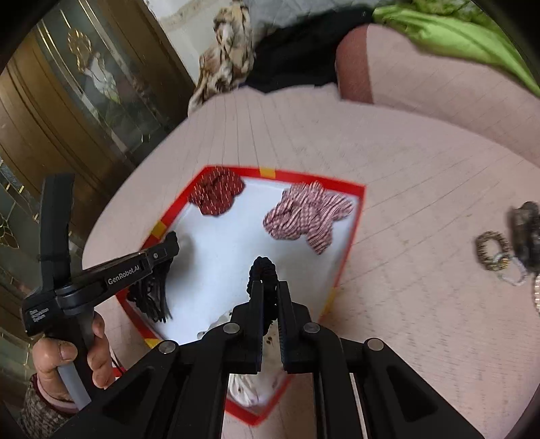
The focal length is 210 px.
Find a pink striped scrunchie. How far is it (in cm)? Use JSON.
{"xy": [307, 214], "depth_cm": 20.8}
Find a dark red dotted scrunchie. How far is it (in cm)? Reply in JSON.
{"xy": [216, 194], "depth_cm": 28.0}
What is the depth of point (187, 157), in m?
0.455
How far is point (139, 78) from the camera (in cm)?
66.4
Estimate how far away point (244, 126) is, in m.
0.441
